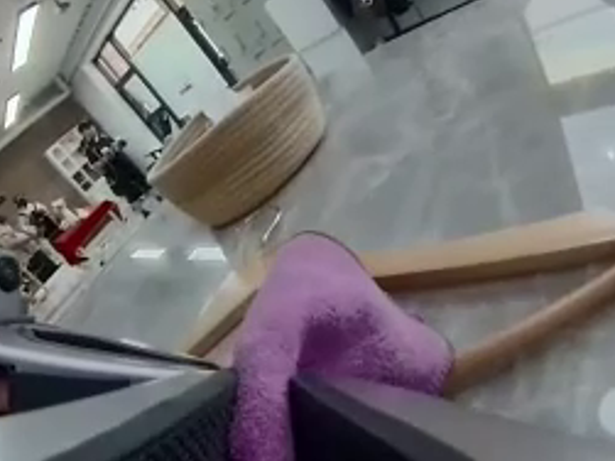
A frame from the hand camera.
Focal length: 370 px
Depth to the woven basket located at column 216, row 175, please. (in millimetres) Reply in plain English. In this image, the depth of the woven basket located at column 216, row 175 is roughly 356 mm.
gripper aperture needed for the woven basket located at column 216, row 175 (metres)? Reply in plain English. For the woven basket located at column 216, row 175, the width is 0.085 m.
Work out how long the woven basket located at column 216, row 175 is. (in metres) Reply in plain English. The real-world length of the woven basket located at column 216, row 175 comes to approximately 0.194 m.
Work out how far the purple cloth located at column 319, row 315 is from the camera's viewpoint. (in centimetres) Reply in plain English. The distance from the camera to the purple cloth located at column 319, row 315 is 10.9 cm.
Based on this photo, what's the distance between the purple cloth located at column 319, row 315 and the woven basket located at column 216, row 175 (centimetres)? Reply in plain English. A string stretched from the purple cloth located at column 319, row 315 to the woven basket located at column 216, row 175 would measure 26.1 cm.
